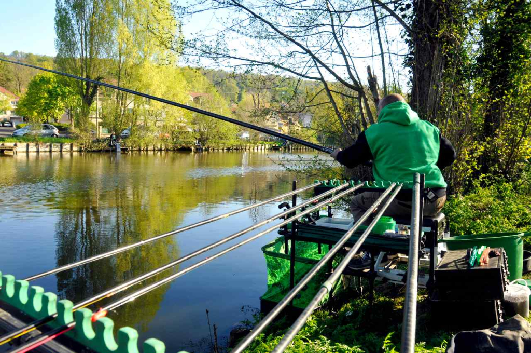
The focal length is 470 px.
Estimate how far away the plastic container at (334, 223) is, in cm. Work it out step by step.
Opposite edges: (315, 222), (353, 224)
Actual span ≈ 38.3 cm
Span in pixels = sqrt((353 - 315)^2 + (224 - 222)^2) = 38 px
Distance from the camera = focal length * actual span / span in pixels = 470 * 38.3 / 38 = 473.7 cm
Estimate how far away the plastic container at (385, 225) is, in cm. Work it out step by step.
Opposite edges: (372, 228), (395, 228)
Actual span ≈ 18.5 cm
Span in pixels = 395 - 372 = 23 px
Distance from the camera = focal length * actual span / span in pixels = 470 * 18.5 / 23 = 378.0 cm
